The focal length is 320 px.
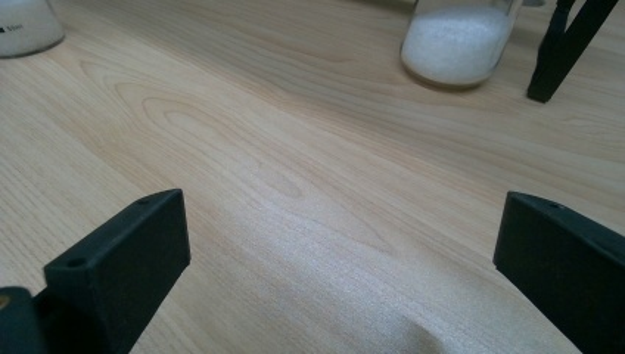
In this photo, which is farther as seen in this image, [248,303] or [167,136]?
[167,136]

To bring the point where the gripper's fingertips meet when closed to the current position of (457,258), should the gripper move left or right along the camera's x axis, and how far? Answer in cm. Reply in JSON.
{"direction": "right", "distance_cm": 4.6}

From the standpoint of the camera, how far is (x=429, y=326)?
103 mm

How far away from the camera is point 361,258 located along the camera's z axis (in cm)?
11.8

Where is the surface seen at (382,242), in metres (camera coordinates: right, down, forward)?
(0.027, 0.025, 0.124)

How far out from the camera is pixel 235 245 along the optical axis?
0.12 m

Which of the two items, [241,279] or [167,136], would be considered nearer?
[241,279]

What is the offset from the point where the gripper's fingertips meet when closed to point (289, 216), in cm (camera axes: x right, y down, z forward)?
(-1.8, 0.9, 1.8)

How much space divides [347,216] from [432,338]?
0.172 feet

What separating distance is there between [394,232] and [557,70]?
0.476 feet

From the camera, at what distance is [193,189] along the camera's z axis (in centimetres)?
13.5

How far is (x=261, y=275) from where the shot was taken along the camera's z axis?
111 mm

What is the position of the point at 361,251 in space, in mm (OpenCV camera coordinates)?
(19, 28, 121)

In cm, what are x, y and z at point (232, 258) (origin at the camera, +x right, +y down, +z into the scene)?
(-2.8, 2.9, 11.4)

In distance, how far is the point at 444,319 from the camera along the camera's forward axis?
0.345 ft

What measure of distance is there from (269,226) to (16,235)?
89 millimetres

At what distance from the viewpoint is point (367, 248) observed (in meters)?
0.12

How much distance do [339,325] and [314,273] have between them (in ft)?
0.06

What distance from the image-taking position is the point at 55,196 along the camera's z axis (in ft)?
0.42

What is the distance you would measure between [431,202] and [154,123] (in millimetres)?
140

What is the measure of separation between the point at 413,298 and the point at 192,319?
0.07 m

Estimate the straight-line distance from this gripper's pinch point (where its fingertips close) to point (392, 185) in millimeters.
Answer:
43

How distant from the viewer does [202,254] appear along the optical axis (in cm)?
11.4

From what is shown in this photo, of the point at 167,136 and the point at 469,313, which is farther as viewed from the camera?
the point at 167,136
